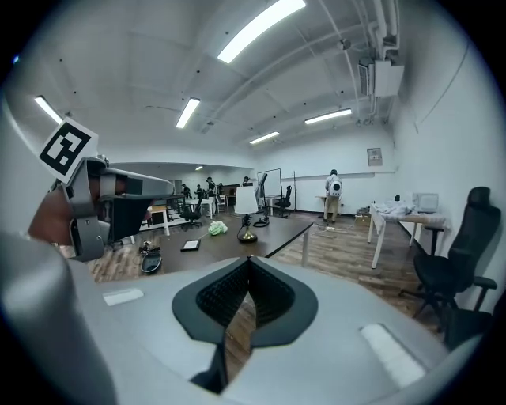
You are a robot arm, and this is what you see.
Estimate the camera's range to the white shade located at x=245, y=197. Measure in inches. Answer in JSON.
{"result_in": 28.8}
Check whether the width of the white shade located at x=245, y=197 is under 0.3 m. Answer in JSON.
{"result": true}
